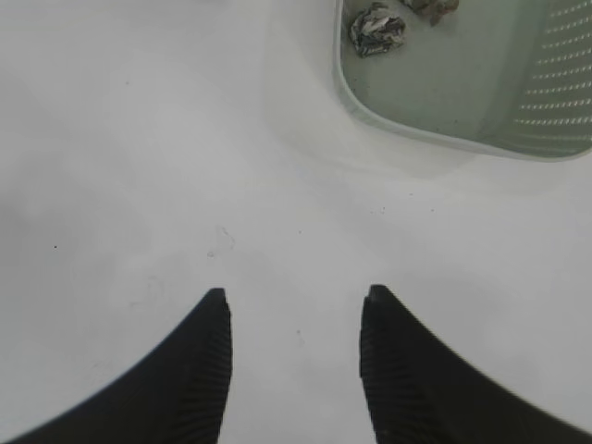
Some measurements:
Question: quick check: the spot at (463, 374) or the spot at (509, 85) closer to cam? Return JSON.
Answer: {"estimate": "spot at (463, 374)"}

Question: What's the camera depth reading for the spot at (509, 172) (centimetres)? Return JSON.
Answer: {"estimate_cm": 32.1}

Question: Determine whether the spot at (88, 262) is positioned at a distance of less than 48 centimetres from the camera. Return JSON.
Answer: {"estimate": true}

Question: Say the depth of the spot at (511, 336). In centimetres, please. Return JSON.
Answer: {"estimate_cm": 32.7}

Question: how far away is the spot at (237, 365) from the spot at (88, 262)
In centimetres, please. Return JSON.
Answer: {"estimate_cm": 12.6}

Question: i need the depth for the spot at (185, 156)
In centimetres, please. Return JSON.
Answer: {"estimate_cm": 31.4}

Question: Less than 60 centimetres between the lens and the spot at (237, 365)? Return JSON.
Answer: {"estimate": true}

